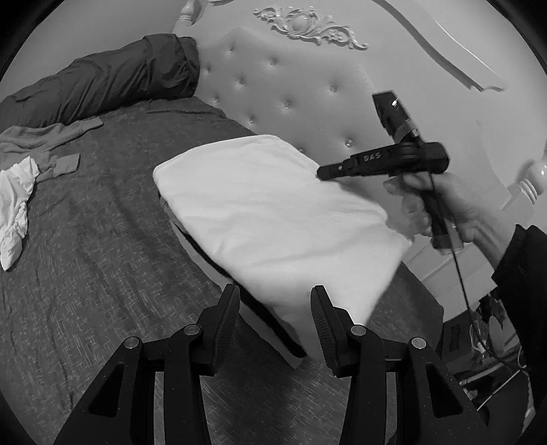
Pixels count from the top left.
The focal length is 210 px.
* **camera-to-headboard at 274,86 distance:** 18.5 inches
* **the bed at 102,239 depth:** 10.6 inches
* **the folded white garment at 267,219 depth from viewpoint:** 8.7 inches
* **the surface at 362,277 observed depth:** 6.2 inches
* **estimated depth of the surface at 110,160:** 14.7 inches
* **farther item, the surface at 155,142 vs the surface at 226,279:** The surface at 155,142
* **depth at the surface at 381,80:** 12.8 inches
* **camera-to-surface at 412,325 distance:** 13.2 inches
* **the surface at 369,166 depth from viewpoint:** 7.8 inches
